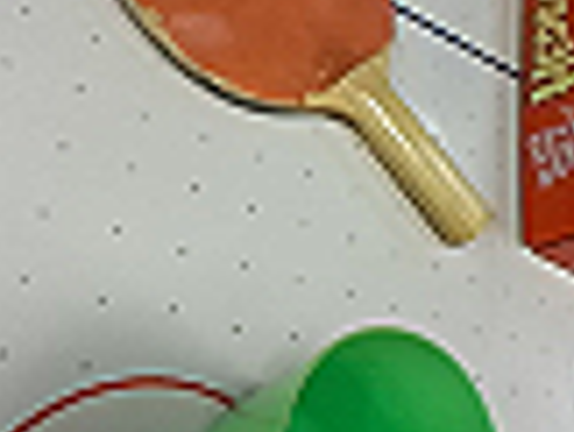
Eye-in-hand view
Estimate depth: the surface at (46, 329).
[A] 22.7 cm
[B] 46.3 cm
[A]
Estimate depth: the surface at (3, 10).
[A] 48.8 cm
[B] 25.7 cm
[B]
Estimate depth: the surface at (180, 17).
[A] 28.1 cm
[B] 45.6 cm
[A]
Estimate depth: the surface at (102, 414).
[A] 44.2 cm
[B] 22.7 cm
[B]
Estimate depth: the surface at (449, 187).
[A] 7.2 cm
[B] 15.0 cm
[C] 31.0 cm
[C]
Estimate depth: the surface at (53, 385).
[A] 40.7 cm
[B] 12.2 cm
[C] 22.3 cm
[C]
